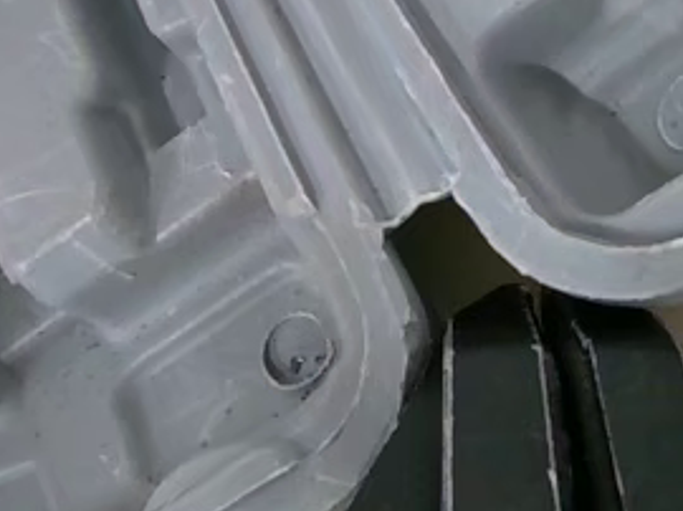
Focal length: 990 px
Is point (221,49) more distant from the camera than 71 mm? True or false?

true

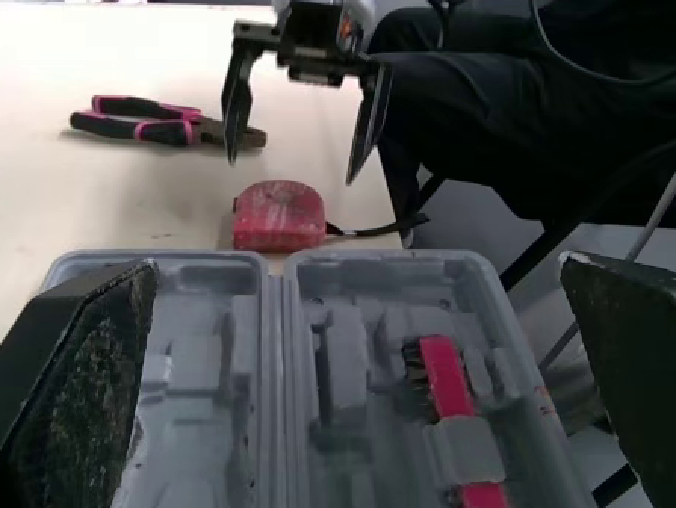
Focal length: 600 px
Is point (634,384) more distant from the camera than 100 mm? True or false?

false

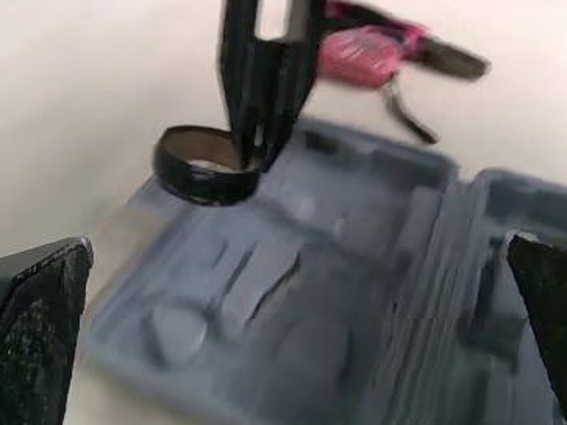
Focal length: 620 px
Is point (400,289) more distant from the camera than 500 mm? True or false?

false

